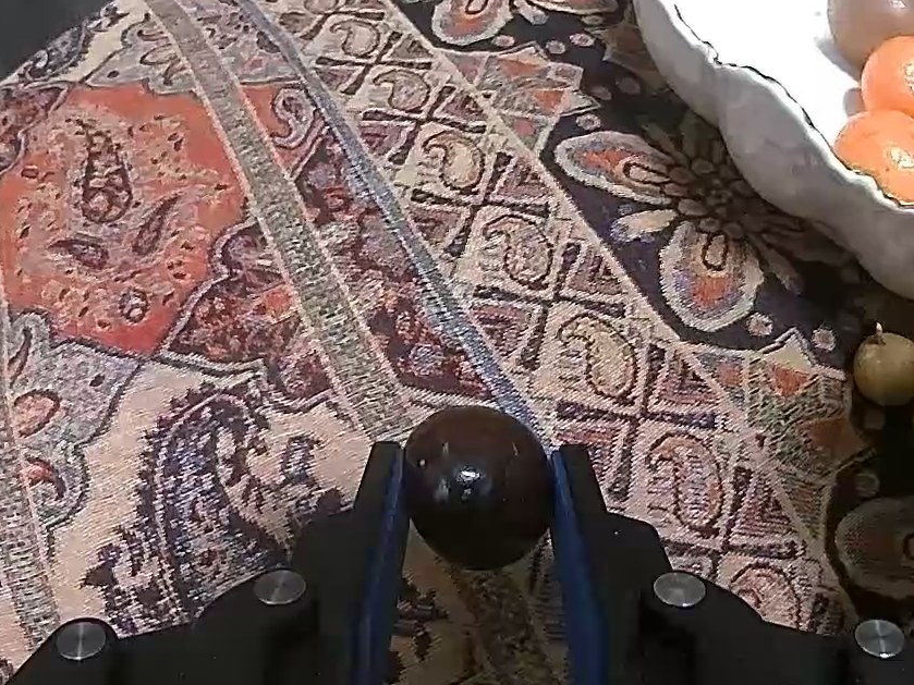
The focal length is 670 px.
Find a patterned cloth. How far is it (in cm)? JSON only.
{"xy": [313, 195], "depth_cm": 20.7}
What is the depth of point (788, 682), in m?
0.062
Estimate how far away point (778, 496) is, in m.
0.160
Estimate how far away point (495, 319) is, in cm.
18.5
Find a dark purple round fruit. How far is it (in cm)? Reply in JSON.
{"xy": [476, 475], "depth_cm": 10.6}
